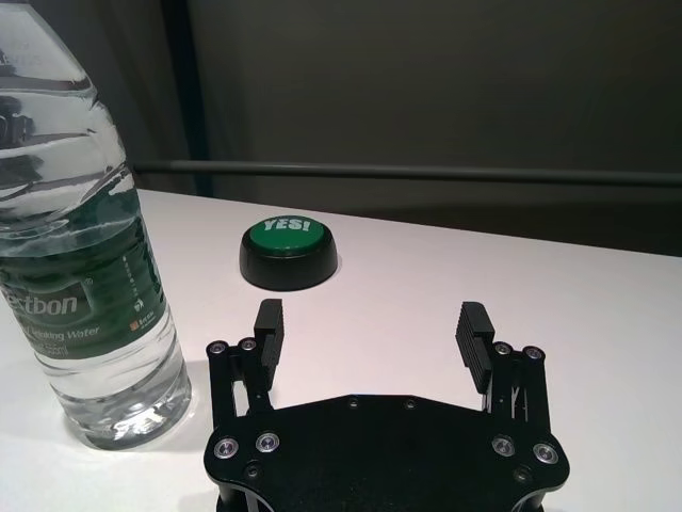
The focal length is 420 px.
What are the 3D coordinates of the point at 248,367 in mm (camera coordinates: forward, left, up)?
(145, 32, -38)

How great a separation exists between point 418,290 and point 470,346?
0.640 ft

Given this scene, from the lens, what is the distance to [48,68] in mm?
148

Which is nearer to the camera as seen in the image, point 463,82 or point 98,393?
point 98,393

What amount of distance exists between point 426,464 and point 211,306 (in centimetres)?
27.1

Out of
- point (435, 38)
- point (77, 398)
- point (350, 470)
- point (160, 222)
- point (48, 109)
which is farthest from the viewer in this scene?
point (435, 38)

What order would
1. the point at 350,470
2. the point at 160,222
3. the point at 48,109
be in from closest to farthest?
1. the point at 350,470
2. the point at 48,109
3. the point at 160,222

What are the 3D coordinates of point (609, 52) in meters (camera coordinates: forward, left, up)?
(0.671, -0.433, 0.331)

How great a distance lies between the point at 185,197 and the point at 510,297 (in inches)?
16.33

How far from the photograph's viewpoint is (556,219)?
0.820 metres

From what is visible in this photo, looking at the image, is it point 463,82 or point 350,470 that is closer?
point 350,470

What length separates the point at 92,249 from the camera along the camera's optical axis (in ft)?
0.562

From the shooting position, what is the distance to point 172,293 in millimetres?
356

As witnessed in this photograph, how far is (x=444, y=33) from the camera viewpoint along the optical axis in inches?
27.76

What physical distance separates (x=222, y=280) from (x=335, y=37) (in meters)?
0.567

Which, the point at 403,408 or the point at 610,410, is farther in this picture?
the point at 610,410

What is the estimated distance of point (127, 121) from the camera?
777mm

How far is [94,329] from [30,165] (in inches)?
2.88

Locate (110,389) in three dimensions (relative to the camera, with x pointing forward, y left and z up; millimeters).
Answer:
(205, 113, -65)

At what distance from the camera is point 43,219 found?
15.7 centimetres

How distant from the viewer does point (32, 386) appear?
0.873 ft

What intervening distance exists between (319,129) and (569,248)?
55.1cm

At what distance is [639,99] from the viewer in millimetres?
705
